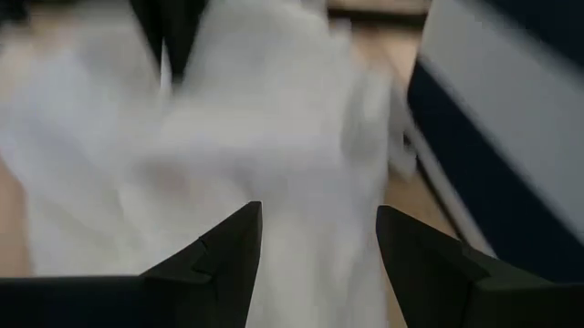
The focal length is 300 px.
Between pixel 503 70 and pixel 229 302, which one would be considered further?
pixel 503 70

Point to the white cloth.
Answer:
(228,137)

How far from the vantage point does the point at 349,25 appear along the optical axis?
545mm

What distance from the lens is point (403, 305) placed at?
86 millimetres

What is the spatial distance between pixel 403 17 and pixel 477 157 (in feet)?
1.52

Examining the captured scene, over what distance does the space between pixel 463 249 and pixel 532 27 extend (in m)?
0.19

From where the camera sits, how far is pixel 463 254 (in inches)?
2.70

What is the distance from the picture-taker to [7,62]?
0.36 m

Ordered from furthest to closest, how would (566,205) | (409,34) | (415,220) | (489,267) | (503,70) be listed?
(409,34), (503,70), (566,205), (415,220), (489,267)

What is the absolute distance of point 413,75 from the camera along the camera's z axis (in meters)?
0.32

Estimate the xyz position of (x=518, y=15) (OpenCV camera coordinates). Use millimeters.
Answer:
(148, -99, 192)

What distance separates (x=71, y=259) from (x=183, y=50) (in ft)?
0.56

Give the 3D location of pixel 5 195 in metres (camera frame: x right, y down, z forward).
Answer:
(-0.238, 0.024, 0.242)

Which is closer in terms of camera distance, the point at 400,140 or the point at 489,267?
the point at 489,267

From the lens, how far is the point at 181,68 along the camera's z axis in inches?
8.60

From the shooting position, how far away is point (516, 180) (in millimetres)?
207

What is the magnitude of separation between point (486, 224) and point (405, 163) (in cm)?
11.1

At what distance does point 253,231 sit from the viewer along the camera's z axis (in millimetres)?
86
